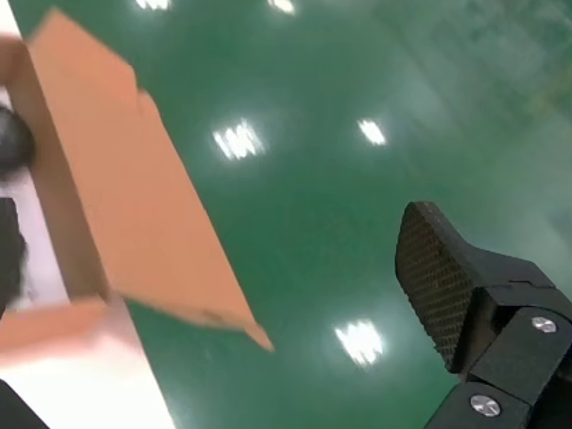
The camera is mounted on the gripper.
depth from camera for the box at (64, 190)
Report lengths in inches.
It's about 15.4 in away.
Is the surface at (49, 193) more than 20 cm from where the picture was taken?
yes
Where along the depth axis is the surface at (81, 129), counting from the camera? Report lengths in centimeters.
It's about 42.7 cm away.
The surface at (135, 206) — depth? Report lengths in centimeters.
The camera is 44.2 cm from the surface at (135, 206).
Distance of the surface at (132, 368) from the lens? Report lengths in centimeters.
Depth: 38.0 cm.
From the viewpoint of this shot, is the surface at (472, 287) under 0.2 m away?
yes
